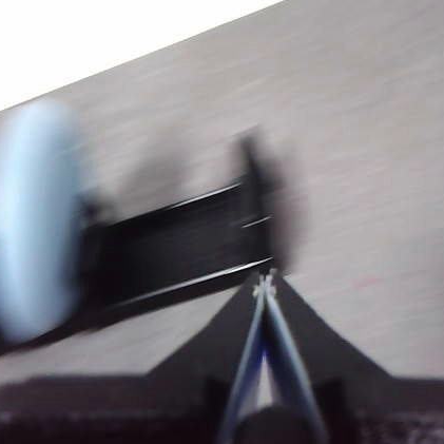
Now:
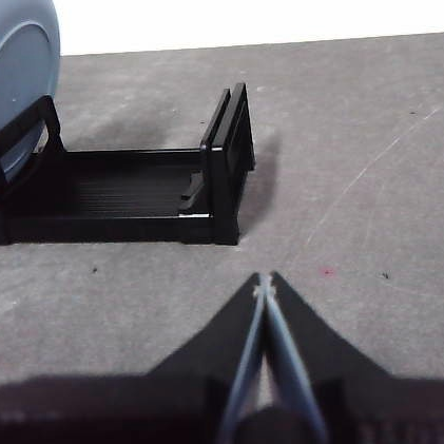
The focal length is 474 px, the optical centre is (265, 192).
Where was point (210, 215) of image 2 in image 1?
[262, 262]
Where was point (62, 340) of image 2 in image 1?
hidden
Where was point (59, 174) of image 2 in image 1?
[118, 243]
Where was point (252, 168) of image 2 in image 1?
[274, 189]
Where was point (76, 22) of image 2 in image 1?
[48, 58]
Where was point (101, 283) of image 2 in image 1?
hidden
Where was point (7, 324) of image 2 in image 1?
hidden
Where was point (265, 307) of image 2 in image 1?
on the gripper
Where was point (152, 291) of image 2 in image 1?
hidden
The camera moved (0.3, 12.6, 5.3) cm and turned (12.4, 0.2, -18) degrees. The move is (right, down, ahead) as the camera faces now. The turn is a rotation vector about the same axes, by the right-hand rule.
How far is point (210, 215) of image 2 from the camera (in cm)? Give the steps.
Match in image 1: (262, 262)
Lens distortion: small
With the camera's turn undone = (262, 262) rotated by (-12.4, -0.2, 18) degrees = (221, 365)
Parallax in y = 365 - 215 = 150 px
Pixels from centre = 365 - 192 = 173 px
Depth = (focal length × move down - pixels from centre × move ahead) / parallax = (474 × 12.6 - 173 × 5.3) / 150 = (5972.4 - 916.9) / 150 = 5055.5 / 150 = 33.7 cm
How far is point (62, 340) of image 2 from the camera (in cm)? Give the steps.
Match in image 1: hidden, so can't triangulate
Depth by eye ≈ 28.0 cm
